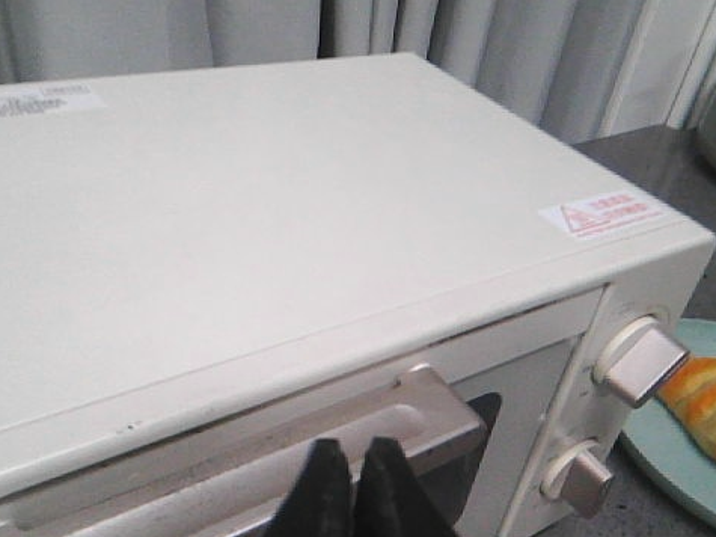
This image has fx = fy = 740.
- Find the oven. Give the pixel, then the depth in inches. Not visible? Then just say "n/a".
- <177, 239>, 9 inches
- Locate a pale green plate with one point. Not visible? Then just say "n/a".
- <689, 471>
